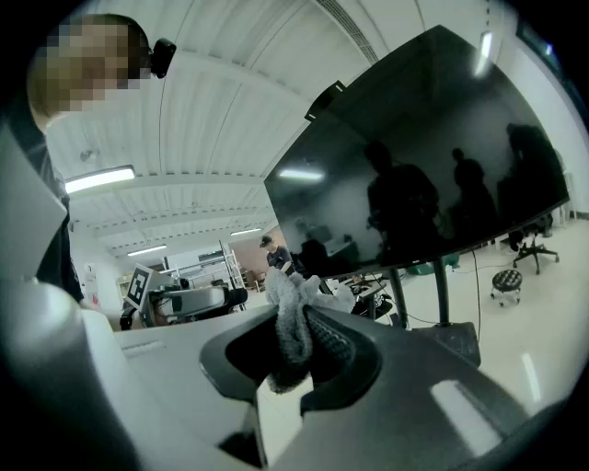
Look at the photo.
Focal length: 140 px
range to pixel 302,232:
73.8 cm.
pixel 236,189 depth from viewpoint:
274.8 cm.
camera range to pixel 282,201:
80.6 cm.
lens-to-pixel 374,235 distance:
47.4 cm.
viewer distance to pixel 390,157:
37.1 cm.
